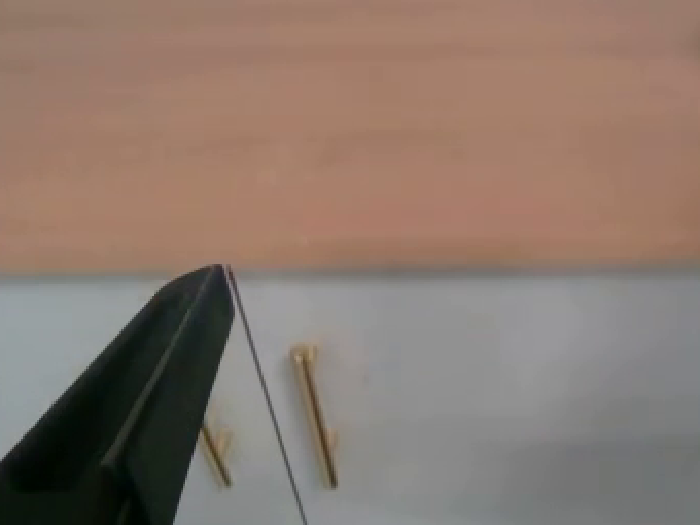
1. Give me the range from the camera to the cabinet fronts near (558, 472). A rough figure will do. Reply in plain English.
Its depth is about 48cm.
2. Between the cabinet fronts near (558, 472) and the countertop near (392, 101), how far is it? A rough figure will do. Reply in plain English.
I'd say 30cm.
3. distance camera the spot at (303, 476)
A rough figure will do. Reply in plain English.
50cm from the camera.
